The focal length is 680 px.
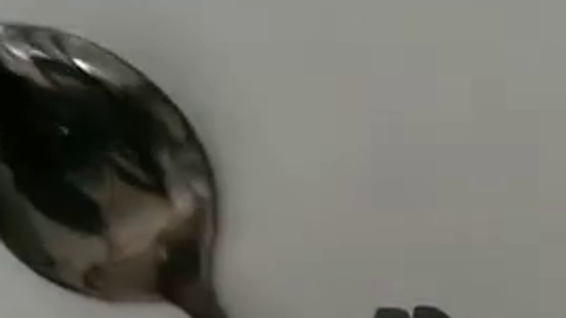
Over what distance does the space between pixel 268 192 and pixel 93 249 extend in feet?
0.125

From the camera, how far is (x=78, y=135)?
0.145 metres

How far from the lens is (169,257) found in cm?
14.3

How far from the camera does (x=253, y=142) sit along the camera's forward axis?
147 mm

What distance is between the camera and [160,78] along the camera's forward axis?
0.495 feet

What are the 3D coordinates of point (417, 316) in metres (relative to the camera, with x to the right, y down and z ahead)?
(0.020, 0.024, 0.099)

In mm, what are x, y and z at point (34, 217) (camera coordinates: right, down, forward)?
(-51, 13, 145)

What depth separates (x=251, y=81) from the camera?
0.148m

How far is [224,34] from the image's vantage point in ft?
0.491

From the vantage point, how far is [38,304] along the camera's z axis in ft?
0.482

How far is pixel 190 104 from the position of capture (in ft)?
0.490

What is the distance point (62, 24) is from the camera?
0.155 metres

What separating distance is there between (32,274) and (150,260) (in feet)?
0.087

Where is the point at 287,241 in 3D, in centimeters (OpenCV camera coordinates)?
(0.1, 1.7, 14.3)

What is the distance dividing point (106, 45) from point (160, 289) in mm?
54

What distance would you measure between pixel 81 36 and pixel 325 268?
7.1 cm
